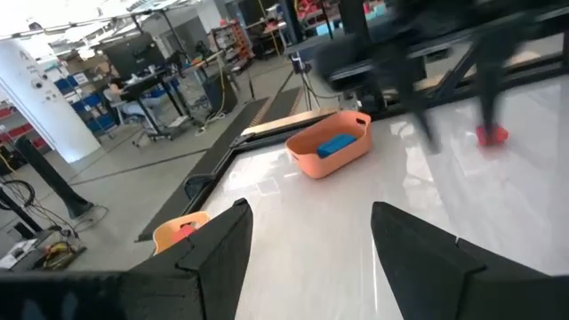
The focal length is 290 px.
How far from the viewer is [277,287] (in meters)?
0.356

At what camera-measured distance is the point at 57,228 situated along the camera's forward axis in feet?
9.387

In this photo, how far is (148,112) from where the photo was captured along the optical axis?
4.316 m

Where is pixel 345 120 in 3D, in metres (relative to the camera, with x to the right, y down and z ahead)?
(0.122, -0.088, 0.603)

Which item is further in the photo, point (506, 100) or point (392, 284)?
point (506, 100)

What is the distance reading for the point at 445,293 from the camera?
65 millimetres

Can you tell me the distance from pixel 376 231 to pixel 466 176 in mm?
371

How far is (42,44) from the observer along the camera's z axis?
453.5 centimetres

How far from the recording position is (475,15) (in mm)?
189

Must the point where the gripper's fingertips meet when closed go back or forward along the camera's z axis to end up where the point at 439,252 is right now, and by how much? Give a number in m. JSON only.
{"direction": "back", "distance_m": 0.042}

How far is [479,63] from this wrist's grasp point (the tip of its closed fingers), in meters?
0.174

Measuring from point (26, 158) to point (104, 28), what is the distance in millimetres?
2963

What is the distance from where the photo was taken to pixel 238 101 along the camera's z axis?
14.683 ft

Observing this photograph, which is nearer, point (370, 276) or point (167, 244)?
point (370, 276)

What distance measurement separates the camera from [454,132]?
497 millimetres

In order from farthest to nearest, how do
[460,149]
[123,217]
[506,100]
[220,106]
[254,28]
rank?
[254,28] → [220,106] → [123,217] → [506,100] → [460,149]

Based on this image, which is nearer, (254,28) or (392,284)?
(392,284)

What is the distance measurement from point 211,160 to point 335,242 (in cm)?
292.9

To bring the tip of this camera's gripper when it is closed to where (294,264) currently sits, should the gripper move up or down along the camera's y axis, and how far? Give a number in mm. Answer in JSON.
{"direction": "down", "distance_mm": 116}

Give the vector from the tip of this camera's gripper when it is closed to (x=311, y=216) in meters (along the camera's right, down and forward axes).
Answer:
(0.029, 0.066, 0.347)

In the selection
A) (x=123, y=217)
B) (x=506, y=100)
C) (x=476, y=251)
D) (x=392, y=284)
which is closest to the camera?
(x=476, y=251)

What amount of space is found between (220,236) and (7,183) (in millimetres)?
3741

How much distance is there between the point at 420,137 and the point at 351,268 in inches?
11.76

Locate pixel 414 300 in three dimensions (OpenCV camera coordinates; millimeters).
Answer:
(35, 38, 78)

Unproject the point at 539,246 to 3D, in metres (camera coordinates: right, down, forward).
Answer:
(0.249, 0.083, 0.281)

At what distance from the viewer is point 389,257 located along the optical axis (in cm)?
9.2

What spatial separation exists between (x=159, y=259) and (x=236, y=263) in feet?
0.083
